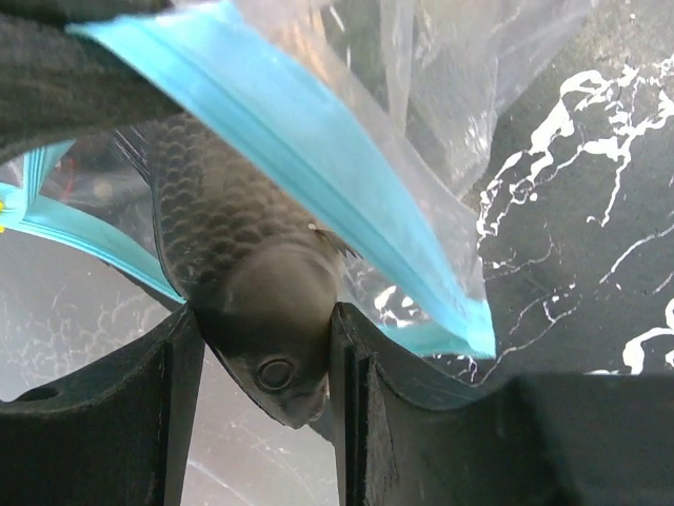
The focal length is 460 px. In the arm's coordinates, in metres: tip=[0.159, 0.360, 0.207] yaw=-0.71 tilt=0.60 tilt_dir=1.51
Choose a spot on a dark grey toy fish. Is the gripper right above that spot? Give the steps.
Dark grey toy fish: at (236, 242)
Spot straight below the gripper: (267, 310)
Gap right in the image ≈ 0.000 m
Gap up in the image ≈ 0.030 m
Image right, in the arm's axes = (cos(yaw), sin(yaw)) = (cos(-0.71), sin(-0.71)) = (0.758, -0.652)
Image up, in the arm's axes = (-sin(yaw), cos(yaw)) = (0.652, 0.758)
Move = gap right × image right + gap up × image up = 0.000 × (0.758, -0.652) + 0.030 × (0.652, 0.758) = (0.020, 0.023) m
New position = tip + move = (0.159, 0.360) + (0.020, 0.023) = (0.179, 0.383) m
Length of the move = √(0.020² + 0.023²) = 0.030 m
Lined up (within 0.02 m)? 0.030 ≥ 0.02, so no
